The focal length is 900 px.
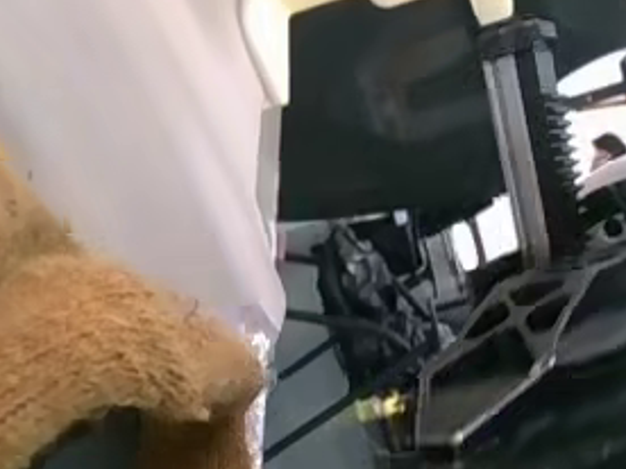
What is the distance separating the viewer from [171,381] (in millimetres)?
75

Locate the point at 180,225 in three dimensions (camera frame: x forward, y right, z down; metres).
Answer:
(0.221, -0.032, -0.002)

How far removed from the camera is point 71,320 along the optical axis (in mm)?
69

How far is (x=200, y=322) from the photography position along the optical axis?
0.280ft

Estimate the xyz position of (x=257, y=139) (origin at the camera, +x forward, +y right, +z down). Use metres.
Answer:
(0.326, -0.019, -0.033)

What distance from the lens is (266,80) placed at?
1.196 ft

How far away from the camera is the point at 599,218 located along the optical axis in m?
0.193

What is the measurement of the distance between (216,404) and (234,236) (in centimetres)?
16.9

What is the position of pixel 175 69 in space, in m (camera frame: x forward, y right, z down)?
(0.255, -0.037, -0.045)

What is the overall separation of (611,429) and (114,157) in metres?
0.117

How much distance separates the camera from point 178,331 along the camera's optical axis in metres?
0.077

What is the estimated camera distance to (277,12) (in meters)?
0.408

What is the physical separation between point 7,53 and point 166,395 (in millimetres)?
106

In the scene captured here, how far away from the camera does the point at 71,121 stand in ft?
0.590

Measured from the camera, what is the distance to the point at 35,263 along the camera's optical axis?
0.075 m
